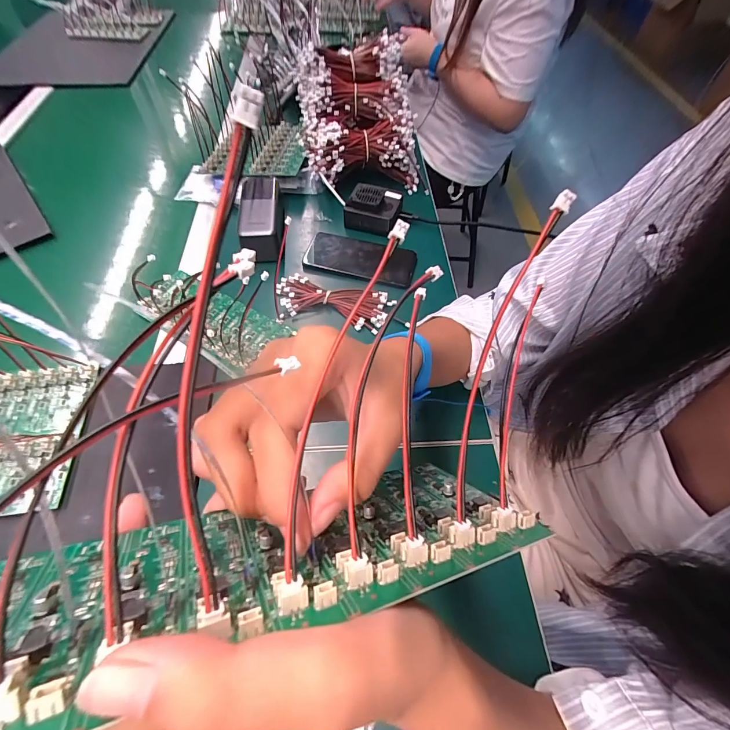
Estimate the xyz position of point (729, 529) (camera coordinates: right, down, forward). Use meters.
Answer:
(0.208, 0.094, 0.202)

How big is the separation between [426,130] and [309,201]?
0.548m

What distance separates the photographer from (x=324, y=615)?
0.103 m

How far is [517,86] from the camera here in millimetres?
769

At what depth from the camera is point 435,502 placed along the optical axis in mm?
169

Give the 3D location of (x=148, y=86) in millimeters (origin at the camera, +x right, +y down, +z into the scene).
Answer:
(-721, -924, 1189)

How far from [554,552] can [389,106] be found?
67.8cm

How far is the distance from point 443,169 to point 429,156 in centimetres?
5.3

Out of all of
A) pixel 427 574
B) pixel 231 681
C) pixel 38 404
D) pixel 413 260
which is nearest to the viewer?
pixel 231 681

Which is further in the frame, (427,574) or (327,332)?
(327,332)

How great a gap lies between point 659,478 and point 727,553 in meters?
0.056

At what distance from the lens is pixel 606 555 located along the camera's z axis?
383mm

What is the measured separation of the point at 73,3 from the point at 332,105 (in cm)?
86.4

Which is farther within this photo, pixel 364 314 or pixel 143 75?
pixel 143 75

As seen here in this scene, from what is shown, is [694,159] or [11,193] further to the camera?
[11,193]

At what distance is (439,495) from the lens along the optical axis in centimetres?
17.5

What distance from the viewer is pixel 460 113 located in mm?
882

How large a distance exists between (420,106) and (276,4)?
1.470 ft

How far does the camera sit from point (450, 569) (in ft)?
0.403

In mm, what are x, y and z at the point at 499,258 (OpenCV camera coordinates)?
(514, -406, 1377)

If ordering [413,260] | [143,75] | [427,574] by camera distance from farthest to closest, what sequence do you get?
[143,75]
[413,260]
[427,574]

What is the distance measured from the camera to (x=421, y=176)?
23.73 inches

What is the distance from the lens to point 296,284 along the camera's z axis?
1.559 feet
